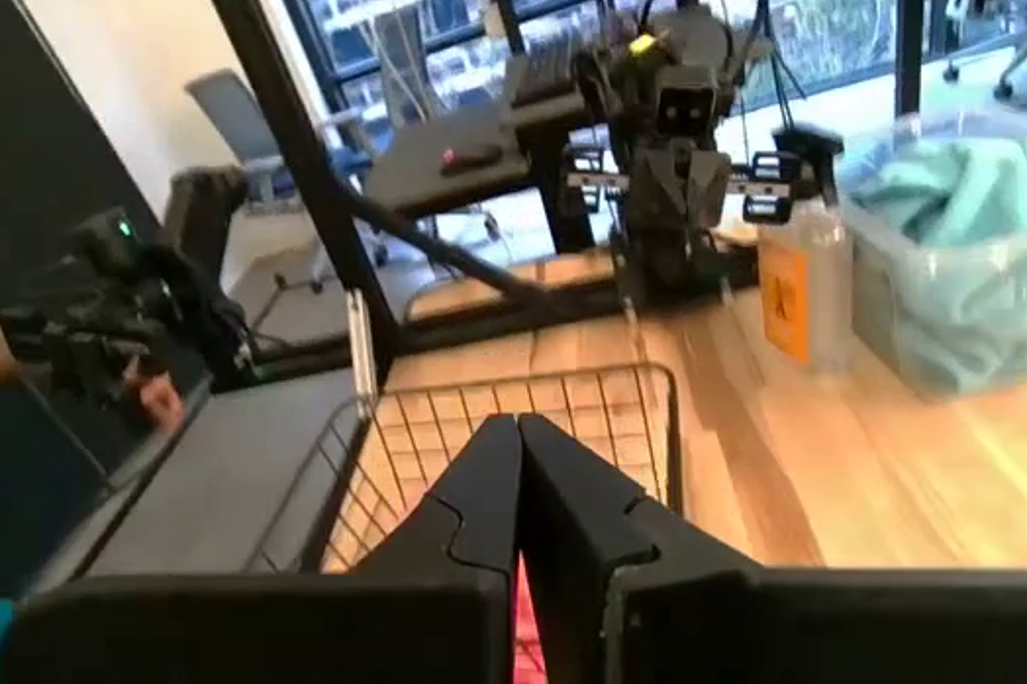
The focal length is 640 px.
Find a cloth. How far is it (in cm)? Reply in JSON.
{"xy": [975, 195], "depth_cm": 46.7}
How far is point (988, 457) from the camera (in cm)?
45.5
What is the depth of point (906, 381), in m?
0.53
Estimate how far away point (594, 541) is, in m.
0.06
